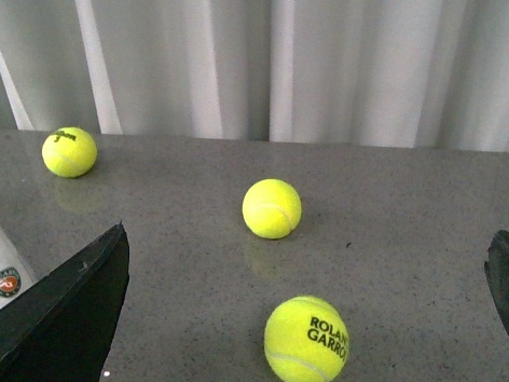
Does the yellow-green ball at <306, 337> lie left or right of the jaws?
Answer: Right
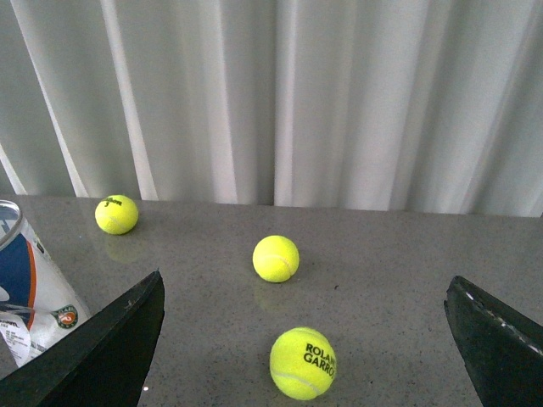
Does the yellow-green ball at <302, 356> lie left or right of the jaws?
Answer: Right
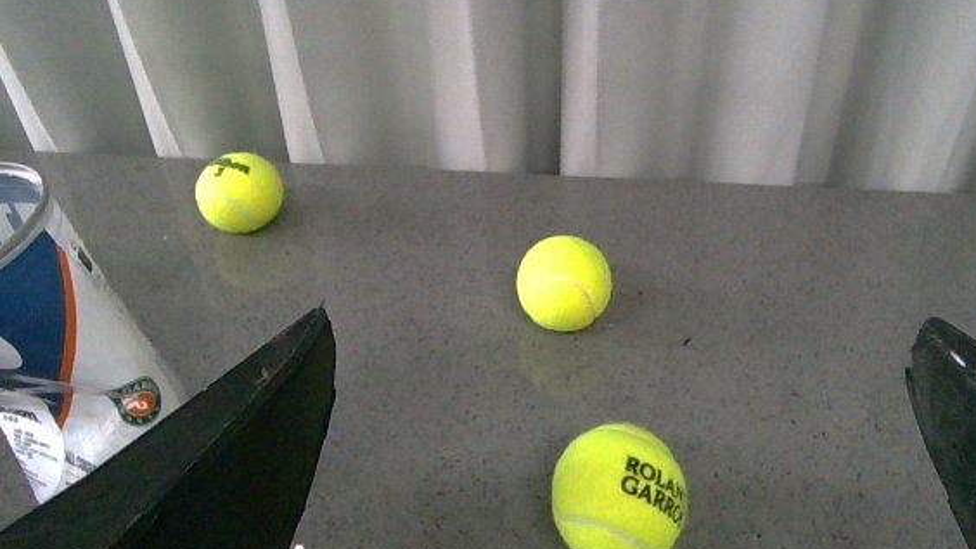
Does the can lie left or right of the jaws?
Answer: Left
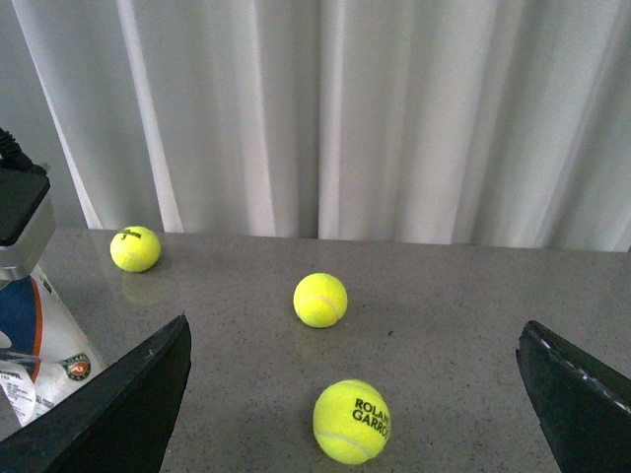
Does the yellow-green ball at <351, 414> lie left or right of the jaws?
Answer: Right
